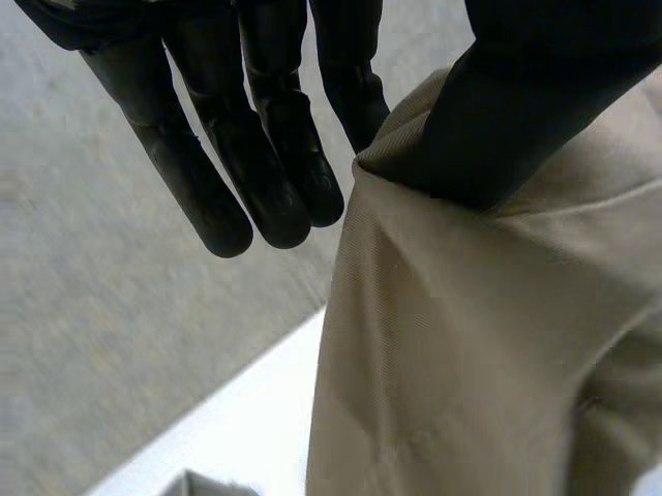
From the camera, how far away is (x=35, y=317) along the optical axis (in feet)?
1.804

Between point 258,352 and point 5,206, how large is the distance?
0.405m

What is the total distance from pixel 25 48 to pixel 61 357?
0.408 metres

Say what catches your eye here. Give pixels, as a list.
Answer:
- tan trousers [465, 362]

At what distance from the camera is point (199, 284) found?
622 mm

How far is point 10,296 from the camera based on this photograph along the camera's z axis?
534 mm

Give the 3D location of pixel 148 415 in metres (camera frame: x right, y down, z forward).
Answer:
(-0.284, 0.255, 0.625)

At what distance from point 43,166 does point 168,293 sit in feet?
0.764

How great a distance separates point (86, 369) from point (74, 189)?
0.258 m

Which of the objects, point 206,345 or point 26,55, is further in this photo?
point 206,345

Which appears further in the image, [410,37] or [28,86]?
[410,37]

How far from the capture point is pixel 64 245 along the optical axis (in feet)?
1.801

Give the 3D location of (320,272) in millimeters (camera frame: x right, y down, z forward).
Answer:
(-20, 36, 696)

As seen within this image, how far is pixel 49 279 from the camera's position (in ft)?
1.801

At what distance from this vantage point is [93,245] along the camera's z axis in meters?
0.562

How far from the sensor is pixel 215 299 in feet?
2.083

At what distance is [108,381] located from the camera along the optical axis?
59.7 cm
